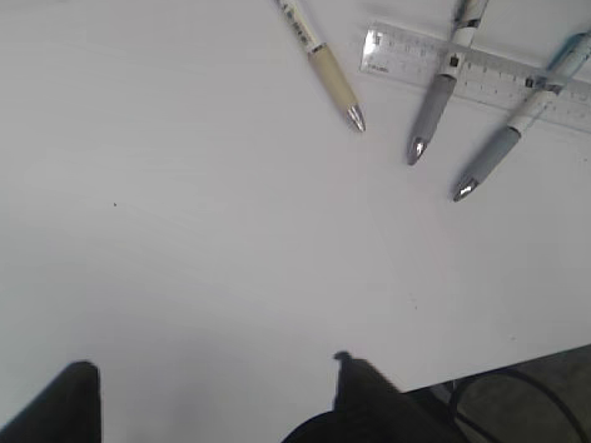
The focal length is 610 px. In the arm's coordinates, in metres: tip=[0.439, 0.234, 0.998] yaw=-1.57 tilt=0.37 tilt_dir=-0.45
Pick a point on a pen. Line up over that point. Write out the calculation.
Pen: at (324, 63)
Where the gripper would land: (146, 283)
Gap right in the image ≈ 0.101 m
Gap up in the image ≈ 0.126 m
Image right, in the arm's axes = (cos(yaw), sin(yaw)) = (cos(-1.57), sin(-1.57)) = (0.001, -1.000)
Image up, in the arm's axes = (-sin(yaw), cos(yaw)) = (1.000, 0.001)
Move = gap right · image right + gap up · image up = 0.101 · (0.001, -1.000) + 0.126 · (1.000, 0.001) = (0.126, -0.101) m
Target = tip + move = (0.439, 0.234) + (0.126, -0.101) = (0.565, 0.133) m
Distance to move = √(0.126² + (-0.101)²) = 0.161 m
Lined up before moving (within 0.02 m)? 0.161 ≥ 0.02, so no
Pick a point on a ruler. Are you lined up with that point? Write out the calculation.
Ruler: at (402, 55)
Where the gripper would land: (146, 283)
Gap right in the image ≈ 0.151 m
Gap up in the image ≈ 0.135 m
Image right, in the arm's axes = (cos(yaw), sin(yaw)) = (cos(-1.57), sin(-1.57)) = (0.001, -1.000)
Image up, in the arm's axes = (-sin(yaw), cos(yaw)) = (1.000, 0.001)
Move = gap right · image right + gap up · image up = 0.151 · (0.001, -1.000) + 0.135 · (1.000, 0.001) = (0.135, -0.151) m
Target = tip + move = (0.439, 0.234) + (0.135, -0.151) = (0.574, 0.083) m
Distance to move = √(0.135² + (-0.151)²) = 0.203 m
Lined up (within 0.02 m)? 0.203 ≥ 0.02, so no
